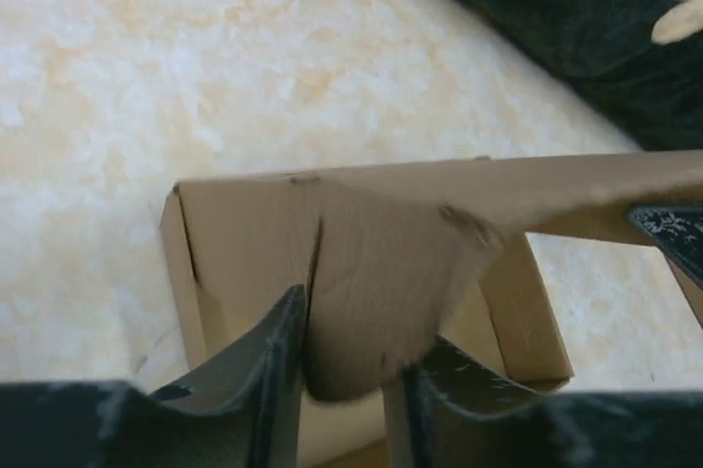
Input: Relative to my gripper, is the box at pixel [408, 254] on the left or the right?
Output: The answer is right.
